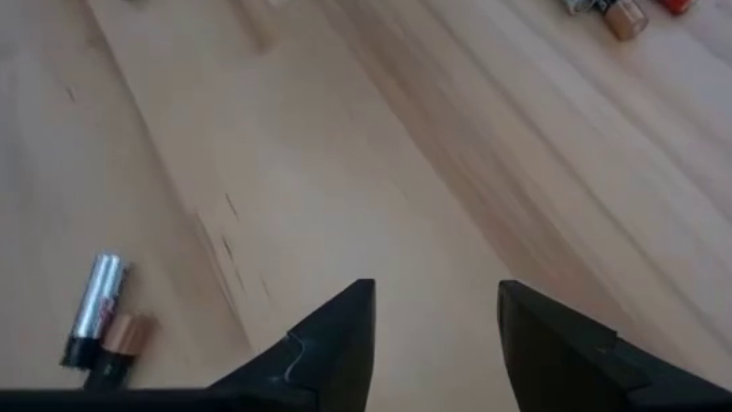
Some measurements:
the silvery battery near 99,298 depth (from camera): 192mm
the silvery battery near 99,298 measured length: 49mm
